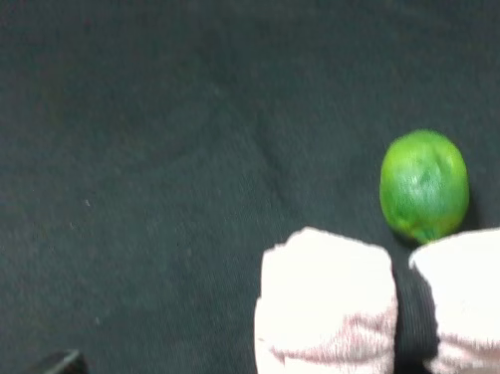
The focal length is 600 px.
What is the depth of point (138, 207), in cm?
43.8
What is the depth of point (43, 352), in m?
0.37
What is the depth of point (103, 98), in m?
0.50
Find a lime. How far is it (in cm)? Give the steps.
Location: (423, 190)
Opposite edges: (379, 187), (468, 187)
Size in pixels = 468 - 379 = 89 px
Physical size ≈ 5.8 cm
Depth = focal length · physical size / size in pixels = 600 · 5.8 / 89 = 39.1 cm
